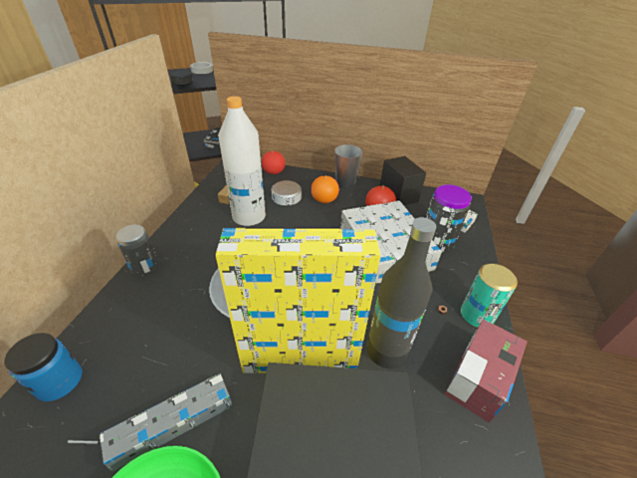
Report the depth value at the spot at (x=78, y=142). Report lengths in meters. 0.794 metres
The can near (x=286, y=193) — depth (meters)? 0.965 metres
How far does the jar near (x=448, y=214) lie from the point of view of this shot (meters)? 0.774 metres
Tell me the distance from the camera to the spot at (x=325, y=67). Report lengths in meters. 0.961 metres
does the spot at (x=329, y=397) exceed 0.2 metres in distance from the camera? yes
